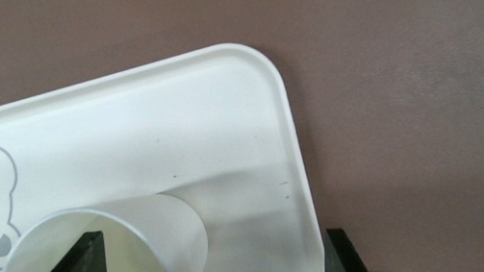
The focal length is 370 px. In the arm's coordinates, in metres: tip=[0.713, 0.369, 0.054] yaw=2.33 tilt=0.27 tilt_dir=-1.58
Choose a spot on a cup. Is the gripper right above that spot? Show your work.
Cup: pixel (156, 245)
Where the gripper would land: (238, 209)
Error right in the picture ≈ -0.020 m
Error up in the picture ≈ 0.001 m
Picture right, in the arm's axes = (cos(yaw), sin(yaw)) = (cos(2.33), sin(2.33)) = (-0.688, 0.725)
Picture up, in the arm's axes = (-sin(yaw), cos(yaw)) = (-0.725, -0.688)
Move = error right · picture right + error up · picture up = -0.020 · (-0.688, 0.725) + 0.001 · (-0.725, -0.688) = (0.013, -0.015) m
Target = tip + move = (0.713, 0.369) + (0.013, -0.015) = (0.726, 0.354) m
Distance to move = √(0.013² + (-0.015)²) = 0.01985 m
Lined up (within 0.02 m)? 0.01985 < 0.02, so yes
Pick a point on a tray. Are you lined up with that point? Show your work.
Tray: pixel (194, 127)
Where the gripper would land: (238, 209)
Error right in the picture ≈ -0.026 m
Error up in the picture ≈ 0.048 m
Picture right, in the arm's axes = (cos(yaw), sin(yaw)) = (cos(2.33), sin(2.33)) = (-0.688, 0.725)
Picture up, in the arm's axes = (-sin(yaw), cos(yaw)) = (-0.725, -0.688)
Move = error right · picture right + error up · picture up = -0.026 · (-0.688, 0.725) + 0.048 · (-0.725, -0.688) = (-0.017, -0.052) m
Target = tip + move = (0.713, 0.369) + (-0.017, -0.052) = (0.696, 0.317) m
Distance to move = √((-0.017)² + (-0.052)²) = 0.055 m
Lined up (within 0.02 m)? 0.055 ≥ 0.02, so no
